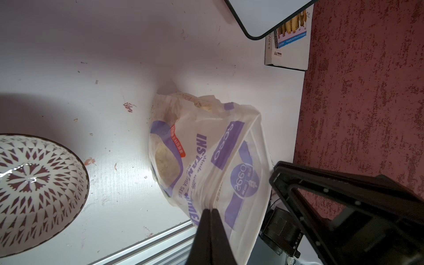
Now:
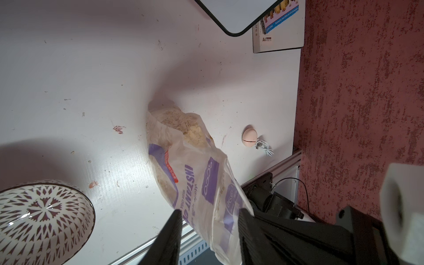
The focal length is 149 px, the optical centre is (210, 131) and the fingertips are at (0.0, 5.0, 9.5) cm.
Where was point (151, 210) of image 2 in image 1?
[145, 206]
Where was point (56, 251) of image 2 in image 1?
[31, 230]
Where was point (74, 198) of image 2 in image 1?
[66, 170]
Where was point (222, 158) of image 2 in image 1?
[250, 116]
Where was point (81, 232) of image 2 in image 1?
[67, 211]
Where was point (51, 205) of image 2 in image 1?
[38, 175]
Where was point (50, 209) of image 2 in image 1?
[36, 179]
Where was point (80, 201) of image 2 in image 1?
[72, 175]
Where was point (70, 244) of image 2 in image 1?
[51, 224]
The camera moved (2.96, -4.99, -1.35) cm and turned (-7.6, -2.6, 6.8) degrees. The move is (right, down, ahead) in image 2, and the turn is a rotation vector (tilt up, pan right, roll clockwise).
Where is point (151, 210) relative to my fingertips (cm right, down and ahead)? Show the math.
Match in image 1: (145, 206)
Lens distortion: small
With the camera's turn undone = (145, 206) rotated by (7.6, 2.6, -6.8) degrees = (164, 188)
Parallax in y = 188 - 210 = -22 px
Pixels from centre = 188 - 131 = 57 px
Depth = (focal length * move down - pixels from centre * move ahead) / parallax = (149 * (-4.99) - 57 * (-1.35)) / (-22) = (-743.51 - (-76.95)) / (-22) = -666.56 / (-22) = 30.3 cm
Right of the camera ≈ -12.0 cm
Down from the camera ≈ 15.0 cm
Offset = (right, down, depth) - fingertips = (-12.0, 15.0, 30.3) - (0.0, 5.0, 9.5) = (-12.0, 10.0, 20.8) cm
Is that point where the fingertips would close? no
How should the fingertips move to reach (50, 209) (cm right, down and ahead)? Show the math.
Match in image 1: (36, 179)
Lens distortion: small, but non-square pixels can throw off triangulation
Estimated depth ≈ 21.0 cm
Right of the camera ≈ -22.6 cm
Down from the camera ≈ 10.3 cm
Offset = (right, down, depth) - fingertips = (-22.6, 10.3, 21.0) - (0.0, 5.0, 9.5) = (-22.6, 5.3, 11.5) cm
Is that point where the fingertips would close? no
